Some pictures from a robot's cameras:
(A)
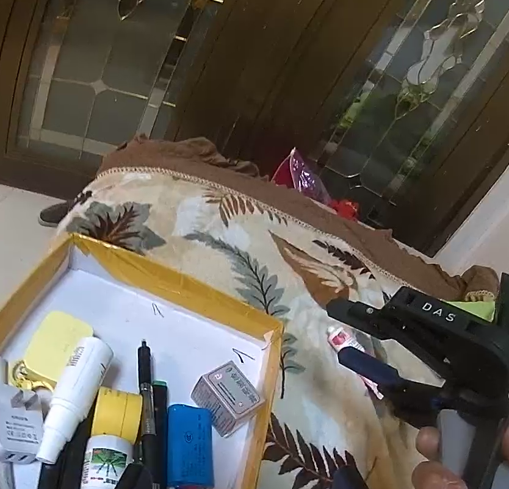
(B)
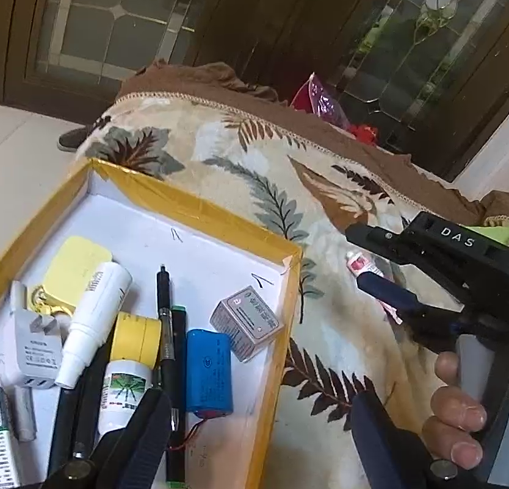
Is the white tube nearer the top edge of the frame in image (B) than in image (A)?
Yes.
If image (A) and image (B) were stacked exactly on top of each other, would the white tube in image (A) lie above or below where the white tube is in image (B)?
Below.
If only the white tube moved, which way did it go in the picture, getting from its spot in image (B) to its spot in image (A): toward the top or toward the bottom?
Toward the bottom.
